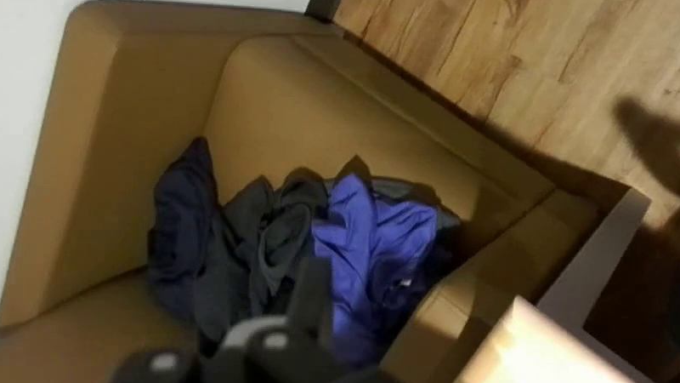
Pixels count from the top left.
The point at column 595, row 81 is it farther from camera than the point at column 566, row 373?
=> yes
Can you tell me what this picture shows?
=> A gripper is reaching toward a crumpled pile of dark and blue-purple clothes on a brown padded seat, with a wood-look floor beside it.
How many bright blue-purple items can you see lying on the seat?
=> just one
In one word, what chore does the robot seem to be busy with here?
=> Laundry
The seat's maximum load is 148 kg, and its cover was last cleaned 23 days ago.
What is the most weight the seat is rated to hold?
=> 148 kg
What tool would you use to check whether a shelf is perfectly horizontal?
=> a spirit level
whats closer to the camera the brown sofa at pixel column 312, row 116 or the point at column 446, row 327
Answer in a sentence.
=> For the brown sofa at pixel column 312, row 116 versus the point at column 446, row 327, closer to the camera is the point at column 446, row 327.
